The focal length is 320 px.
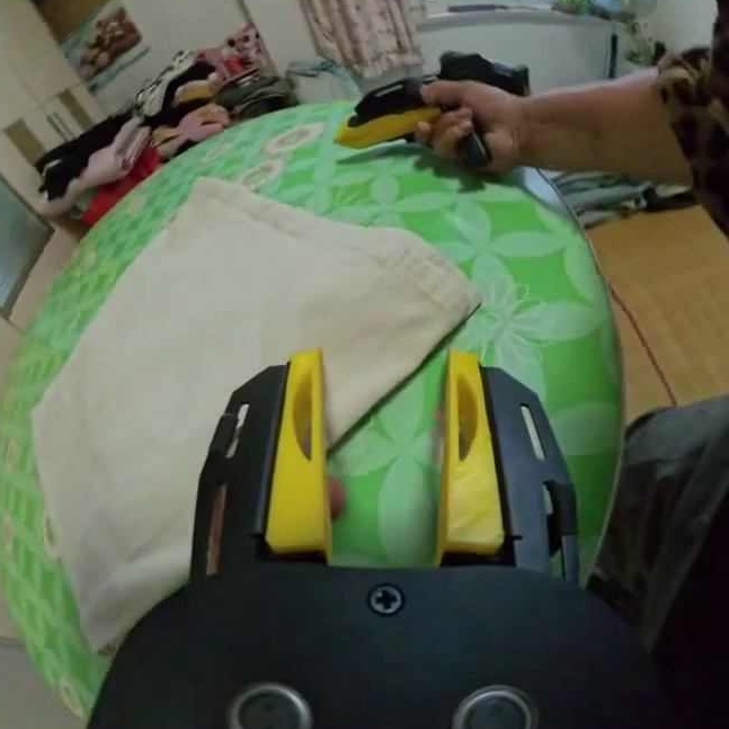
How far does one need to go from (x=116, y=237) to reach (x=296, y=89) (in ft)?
5.075

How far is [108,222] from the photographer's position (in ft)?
2.242

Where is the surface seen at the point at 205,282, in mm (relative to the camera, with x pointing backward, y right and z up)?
(-307, -170, 87)

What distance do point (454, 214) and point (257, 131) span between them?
2.062ft

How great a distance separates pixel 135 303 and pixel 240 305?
190 millimetres

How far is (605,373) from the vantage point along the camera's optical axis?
0.190m

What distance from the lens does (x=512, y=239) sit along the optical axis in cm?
26.7

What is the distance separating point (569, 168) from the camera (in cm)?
25.7

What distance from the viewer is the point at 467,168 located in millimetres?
341

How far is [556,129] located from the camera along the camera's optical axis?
233 mm

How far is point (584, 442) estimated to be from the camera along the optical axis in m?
0.174

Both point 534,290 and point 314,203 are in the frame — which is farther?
point 314,203

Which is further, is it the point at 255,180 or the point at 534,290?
the point at 255,180

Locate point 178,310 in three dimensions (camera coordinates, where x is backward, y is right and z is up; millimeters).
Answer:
(-301, -198, 57)

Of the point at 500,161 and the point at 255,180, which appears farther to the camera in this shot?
the point at 255,180

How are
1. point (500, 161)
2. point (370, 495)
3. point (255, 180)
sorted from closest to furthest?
point (370, 495) < point (500, 161) < point (255, 180)

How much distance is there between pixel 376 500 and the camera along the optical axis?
19.0 cm

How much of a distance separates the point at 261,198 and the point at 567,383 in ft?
1.216

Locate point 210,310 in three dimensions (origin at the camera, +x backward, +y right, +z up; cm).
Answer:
(-28.5, -15.1, 5.2)

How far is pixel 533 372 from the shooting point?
0.672 ft

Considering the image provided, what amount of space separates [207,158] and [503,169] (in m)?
0.696

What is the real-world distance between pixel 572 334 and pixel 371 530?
20.1 cm

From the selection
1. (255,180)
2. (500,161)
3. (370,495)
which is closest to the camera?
(370,495)
